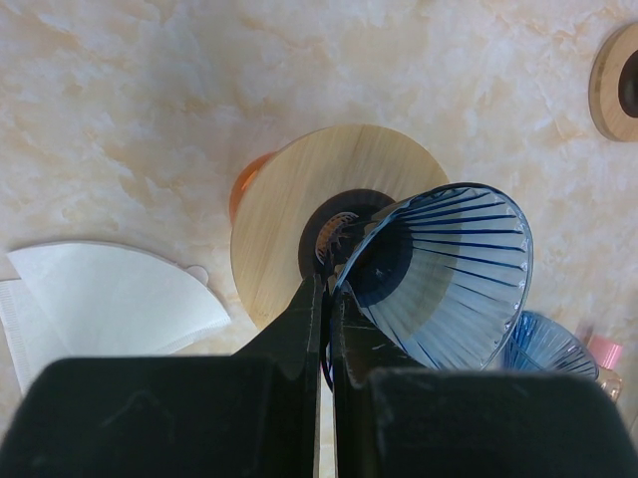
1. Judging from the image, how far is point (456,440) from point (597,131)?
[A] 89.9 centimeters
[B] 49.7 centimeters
[B]
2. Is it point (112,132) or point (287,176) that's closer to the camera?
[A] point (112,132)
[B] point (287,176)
[B]
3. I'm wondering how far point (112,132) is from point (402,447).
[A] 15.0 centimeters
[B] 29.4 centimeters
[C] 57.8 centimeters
[B]
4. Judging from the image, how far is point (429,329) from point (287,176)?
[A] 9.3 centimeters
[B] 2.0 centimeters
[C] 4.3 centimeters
[A]
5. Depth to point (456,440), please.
3.0 centimeters
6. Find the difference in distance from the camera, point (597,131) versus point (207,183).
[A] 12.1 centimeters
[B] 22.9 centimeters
[A]
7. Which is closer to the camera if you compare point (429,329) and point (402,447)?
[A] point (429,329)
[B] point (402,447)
[B]
